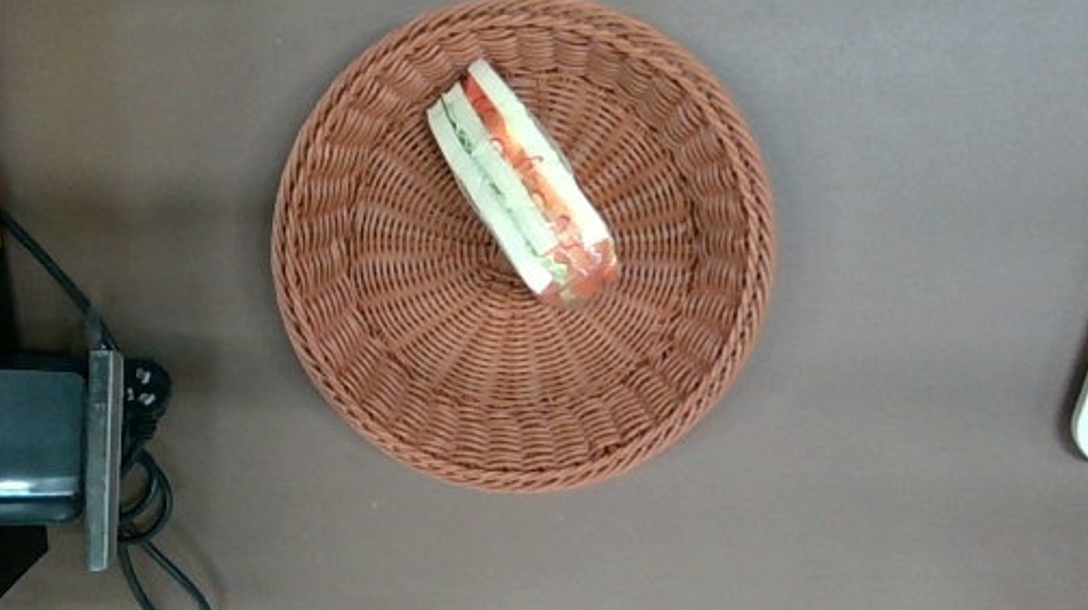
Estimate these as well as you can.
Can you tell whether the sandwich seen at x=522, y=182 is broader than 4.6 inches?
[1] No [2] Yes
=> [1] No
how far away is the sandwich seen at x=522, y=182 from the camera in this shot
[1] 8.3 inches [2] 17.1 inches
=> [2] 17.1 inches
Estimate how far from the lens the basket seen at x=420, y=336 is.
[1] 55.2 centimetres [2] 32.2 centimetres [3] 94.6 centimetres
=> [1] 55.2 centimetres
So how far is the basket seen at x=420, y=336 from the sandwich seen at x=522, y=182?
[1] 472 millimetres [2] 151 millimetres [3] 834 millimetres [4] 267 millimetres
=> [2] 151 millimetres
